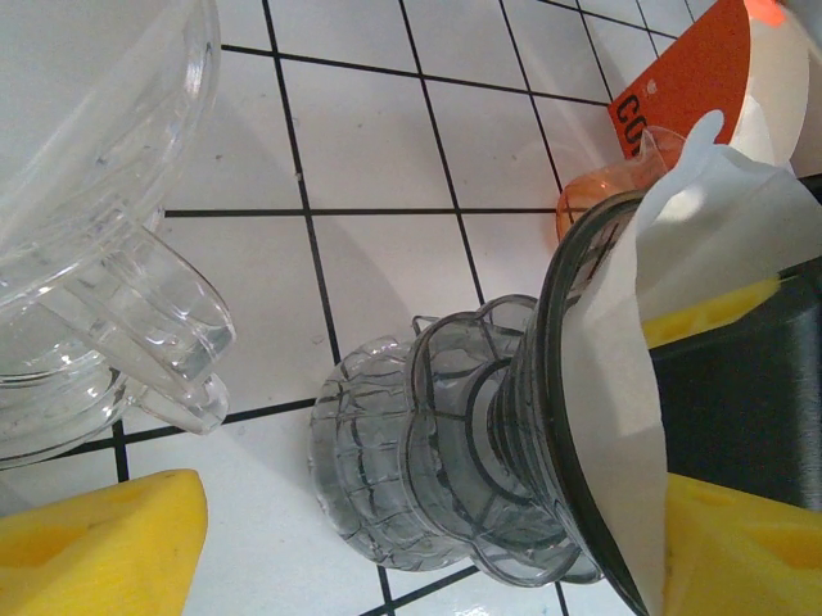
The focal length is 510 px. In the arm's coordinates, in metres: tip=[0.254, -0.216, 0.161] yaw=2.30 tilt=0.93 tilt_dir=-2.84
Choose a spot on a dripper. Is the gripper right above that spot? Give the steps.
Dripper: pixel (438, 475)
Spot straight below the gripper: (243, 496)
Gap right in the image ≈ 0.039 m
Gap up in the image ≈ 0.006 m
Image right, in the arm's axes = (cos(yaw), sin(yaw)) = (cos(2.30), sin(2.30)) = (-0.666, 0.746)
Image up, in the arm's axes = (-sin(yaw), cos(yaw)) = (-0.746, -0.666)
Move = gap right × image right + gap up × image up = 0.039 × (-0.666, 0.746) + 0.006 × (-0.746, -0.666) = (-0.030, 0.025) m
Goal = tip + move = (0.254, -0.216) + (-0.030, 0.025) = (0.224, -0.191) m
Length of the move = √((-0.030)² + 0.025²) = 0.039 m
Lined up (within 0.02 m)? 0.039 ≥ 0.02, so no
